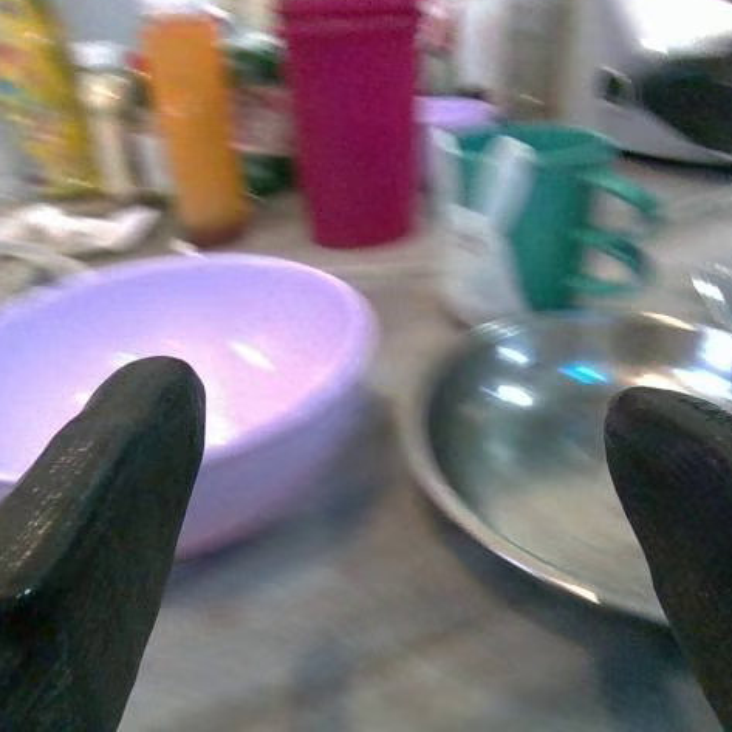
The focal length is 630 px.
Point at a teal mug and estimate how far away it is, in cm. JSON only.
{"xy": [542, 232], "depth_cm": 27.4}
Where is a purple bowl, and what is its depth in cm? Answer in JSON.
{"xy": [277, 336], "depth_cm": 24.5}
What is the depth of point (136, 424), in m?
0.074
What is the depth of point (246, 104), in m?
0.520
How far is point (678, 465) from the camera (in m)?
0.080
